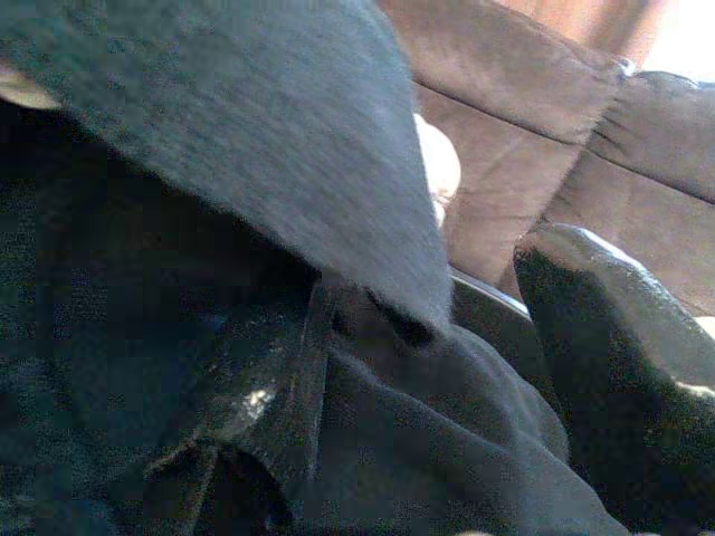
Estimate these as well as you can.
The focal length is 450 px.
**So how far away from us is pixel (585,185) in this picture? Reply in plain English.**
Around 32.2 in.

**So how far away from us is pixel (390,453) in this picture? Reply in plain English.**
Around 3.7 in.

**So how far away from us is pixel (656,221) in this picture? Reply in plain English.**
Around 30.0 in.

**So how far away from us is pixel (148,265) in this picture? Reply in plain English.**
Around 3.2 in.

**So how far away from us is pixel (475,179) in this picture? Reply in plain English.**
Around 34.0 in.

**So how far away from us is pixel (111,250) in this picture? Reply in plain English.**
Around 3.2 in.

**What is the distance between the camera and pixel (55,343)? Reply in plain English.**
3.2 in, roughly.

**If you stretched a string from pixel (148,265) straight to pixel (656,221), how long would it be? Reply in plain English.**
About 34.3 in.

